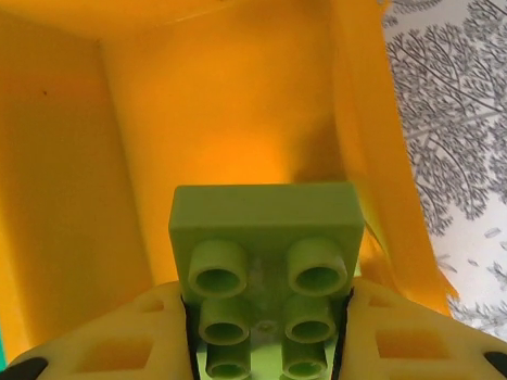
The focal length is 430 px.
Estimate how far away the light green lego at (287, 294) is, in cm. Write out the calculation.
Real size ≈ 3.1 cm
Edge pixels: (184, 297), (348, 293)
Size in the image = √((348 − 184)² + (297 − 293)²) = 164 px
Distance from the camera = focal length × real size ÷ size in the image = 430 × 3.1 ÷ 164 = 8.1 cm
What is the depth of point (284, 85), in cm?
17.7
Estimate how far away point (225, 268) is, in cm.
7.1
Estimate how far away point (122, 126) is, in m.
0.189
